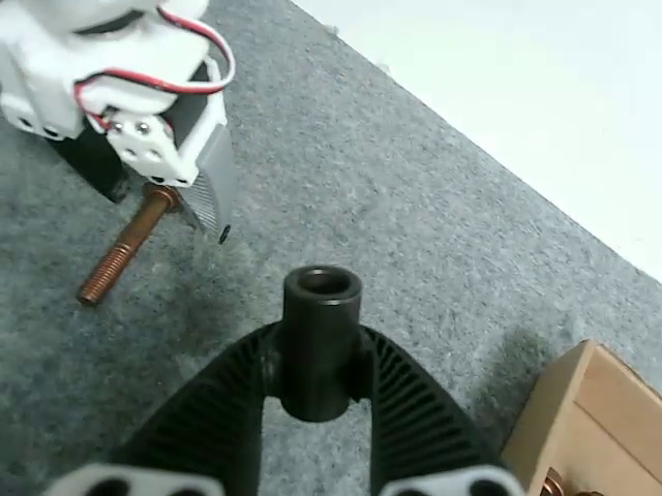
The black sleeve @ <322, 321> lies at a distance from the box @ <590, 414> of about 0.236 m.
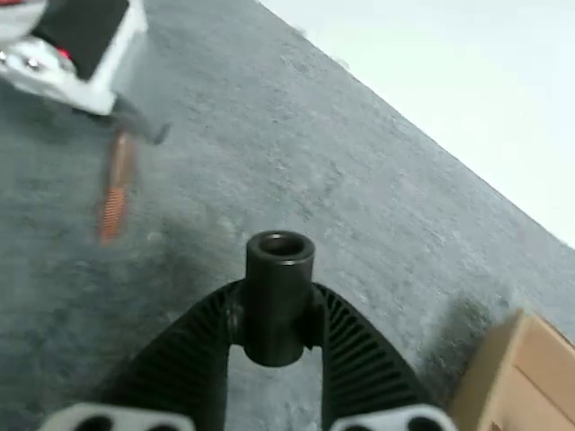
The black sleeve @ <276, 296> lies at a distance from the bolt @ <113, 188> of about 0.125 m.
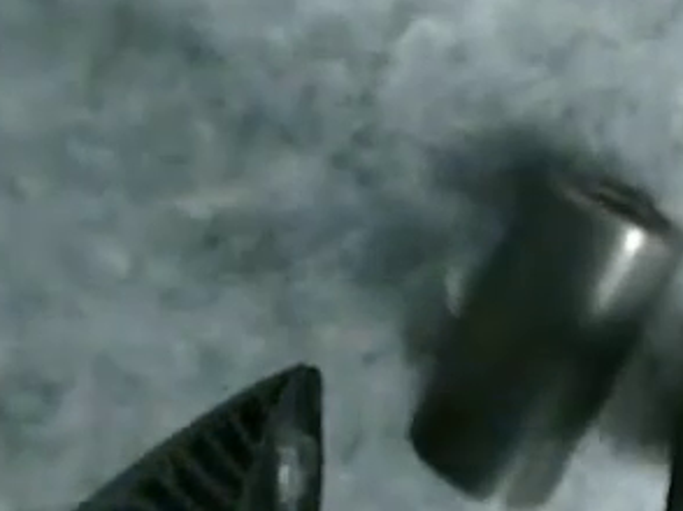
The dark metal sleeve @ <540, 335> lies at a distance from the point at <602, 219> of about 0.014 m.
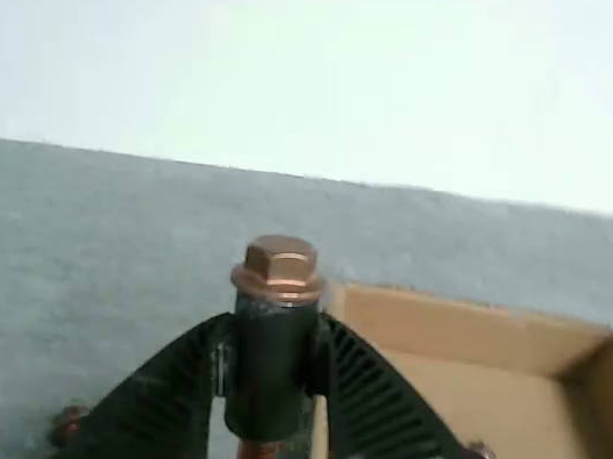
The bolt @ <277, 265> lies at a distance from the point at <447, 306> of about 0.187 m.
